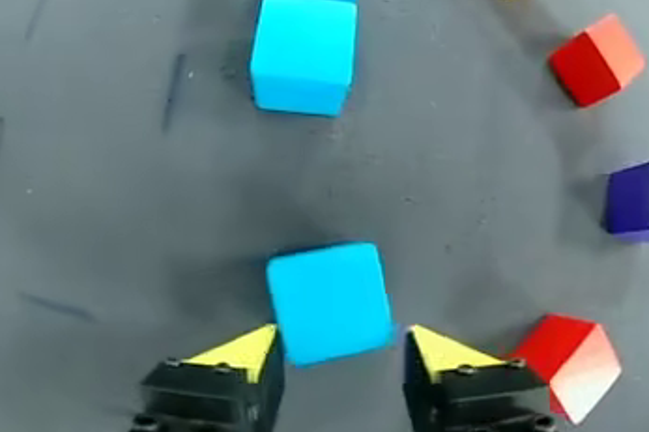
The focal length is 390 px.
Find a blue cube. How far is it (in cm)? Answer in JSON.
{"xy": [330, 296], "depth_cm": 10.3}
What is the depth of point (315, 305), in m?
0.102
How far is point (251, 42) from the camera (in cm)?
14.2
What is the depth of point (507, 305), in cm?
14.0
